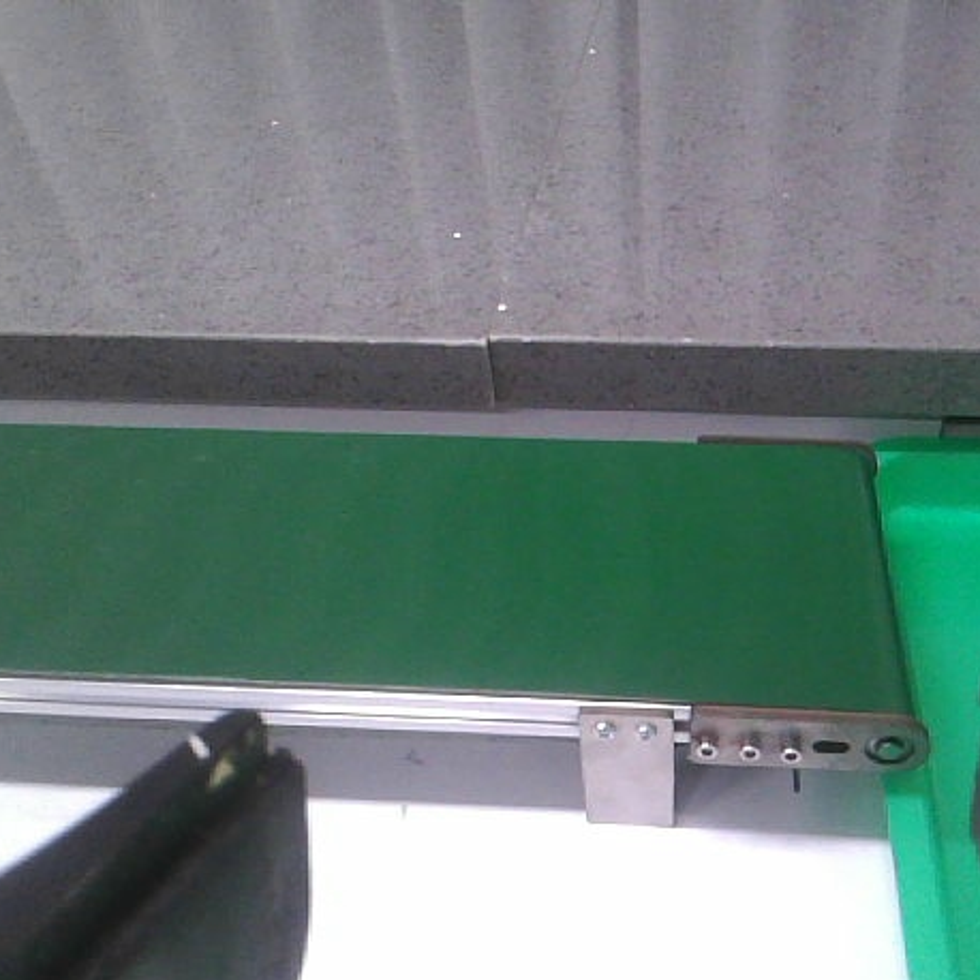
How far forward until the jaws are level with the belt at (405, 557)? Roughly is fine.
approximately 11 in
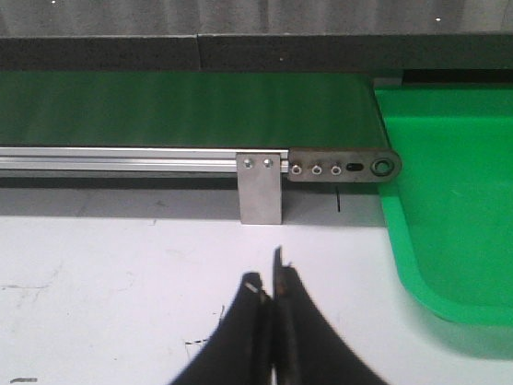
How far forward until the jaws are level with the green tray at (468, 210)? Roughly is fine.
approximately 10 in
